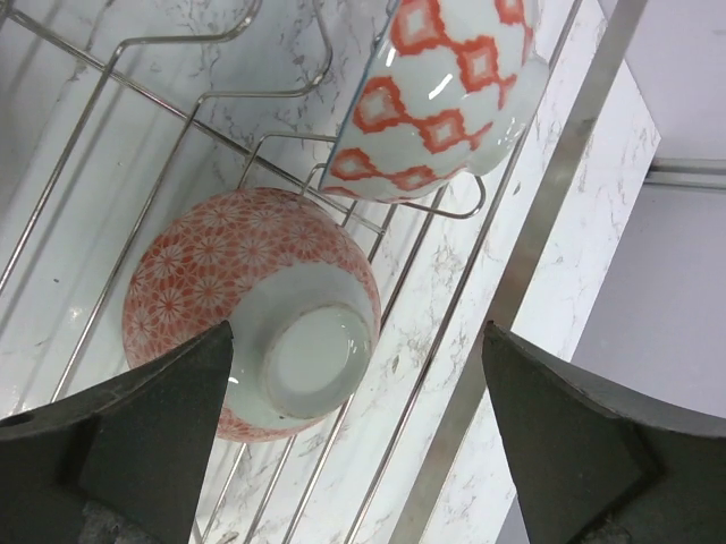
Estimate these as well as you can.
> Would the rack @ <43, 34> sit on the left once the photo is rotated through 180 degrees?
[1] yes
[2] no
[2]
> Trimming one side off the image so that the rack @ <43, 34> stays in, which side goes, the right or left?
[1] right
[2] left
[1]
